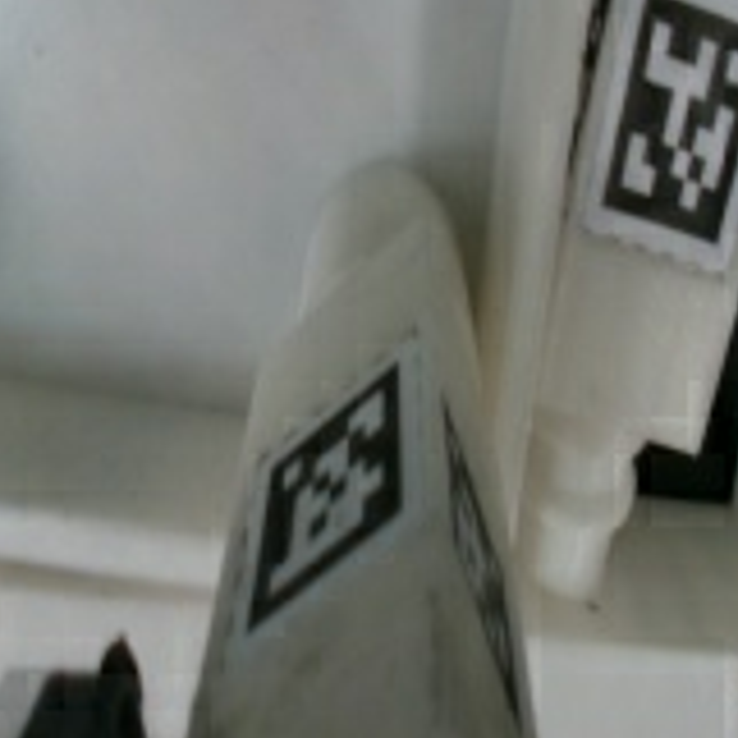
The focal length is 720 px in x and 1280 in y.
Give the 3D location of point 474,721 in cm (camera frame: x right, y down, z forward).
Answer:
(1.0, 1.8, 6.6)

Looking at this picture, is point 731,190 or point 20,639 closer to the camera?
point 731,190

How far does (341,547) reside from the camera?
0.267 ft

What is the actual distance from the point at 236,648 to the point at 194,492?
6.3cm

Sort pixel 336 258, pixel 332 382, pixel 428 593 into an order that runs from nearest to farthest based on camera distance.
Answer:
pixel 428 593 → pixel 332 382 → pixel 336 258

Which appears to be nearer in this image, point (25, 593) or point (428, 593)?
point (428, 593)

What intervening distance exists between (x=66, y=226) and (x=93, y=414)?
2.2cm

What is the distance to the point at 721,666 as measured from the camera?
0.460 ft

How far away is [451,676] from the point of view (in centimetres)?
6.4

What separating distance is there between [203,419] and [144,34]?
4.5 centimetres

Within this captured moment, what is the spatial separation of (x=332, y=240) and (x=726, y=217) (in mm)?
67

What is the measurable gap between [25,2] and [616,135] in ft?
0.347

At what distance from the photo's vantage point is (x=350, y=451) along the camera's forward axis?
0.300ft

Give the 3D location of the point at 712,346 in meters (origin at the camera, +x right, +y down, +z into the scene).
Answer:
(0.059, -0.002, 0.122)

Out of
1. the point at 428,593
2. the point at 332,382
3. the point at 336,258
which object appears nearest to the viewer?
the point at 428,593

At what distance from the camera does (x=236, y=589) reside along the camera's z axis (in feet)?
0.290

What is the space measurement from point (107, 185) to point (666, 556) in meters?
0.122

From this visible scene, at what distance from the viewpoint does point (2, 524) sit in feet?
0.450

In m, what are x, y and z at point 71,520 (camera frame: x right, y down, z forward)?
(-0.055, 0.016, 0.137)

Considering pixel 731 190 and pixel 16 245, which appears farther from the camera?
pixel 16 245

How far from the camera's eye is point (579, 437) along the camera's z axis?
132 mm

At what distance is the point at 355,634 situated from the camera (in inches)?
2.84

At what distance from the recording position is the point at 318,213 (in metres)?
0.144
